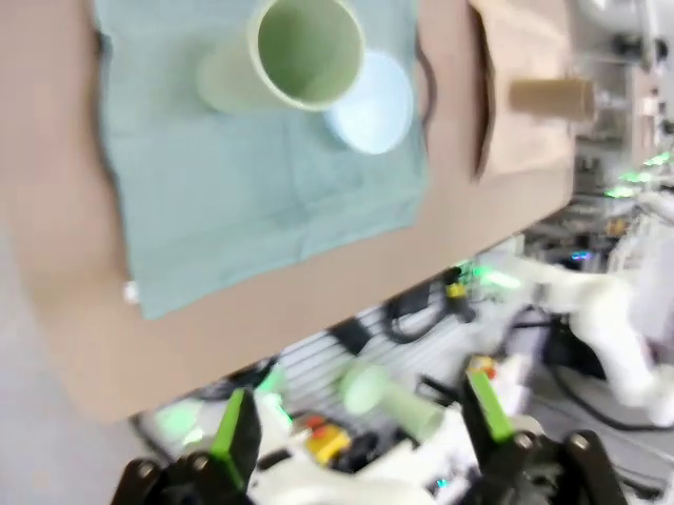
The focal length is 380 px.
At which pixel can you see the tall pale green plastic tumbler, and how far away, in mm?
(290, 59), 284 mm

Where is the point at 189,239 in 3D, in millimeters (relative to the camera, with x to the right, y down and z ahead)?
(-146, -18, 359)

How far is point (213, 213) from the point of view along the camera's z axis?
0.373 meters

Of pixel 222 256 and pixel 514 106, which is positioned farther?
pixel 514 106

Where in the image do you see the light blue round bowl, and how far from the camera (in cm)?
(375, 105), 39.6 cm

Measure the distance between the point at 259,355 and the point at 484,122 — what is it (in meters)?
0.531

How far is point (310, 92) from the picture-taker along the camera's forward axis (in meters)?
0.284

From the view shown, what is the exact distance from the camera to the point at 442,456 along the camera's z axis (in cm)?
107.5

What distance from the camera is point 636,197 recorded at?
69.95 inches

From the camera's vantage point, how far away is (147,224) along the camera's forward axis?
1.083 ft

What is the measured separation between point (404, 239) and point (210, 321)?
30.7 cm

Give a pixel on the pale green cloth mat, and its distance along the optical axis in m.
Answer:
[254, 179], 0.392 m

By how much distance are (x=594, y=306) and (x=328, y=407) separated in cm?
68.0

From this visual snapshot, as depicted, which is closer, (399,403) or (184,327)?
(184,327)

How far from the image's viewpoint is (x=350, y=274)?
1.705 feet

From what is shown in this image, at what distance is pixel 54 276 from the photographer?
29.2 centimetres

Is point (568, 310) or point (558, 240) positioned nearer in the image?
point (568, 310)

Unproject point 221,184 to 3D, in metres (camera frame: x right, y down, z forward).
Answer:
(-0.117, -0.074, 0.372)

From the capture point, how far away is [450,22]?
50.2 cm

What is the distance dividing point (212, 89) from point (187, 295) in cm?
21.1
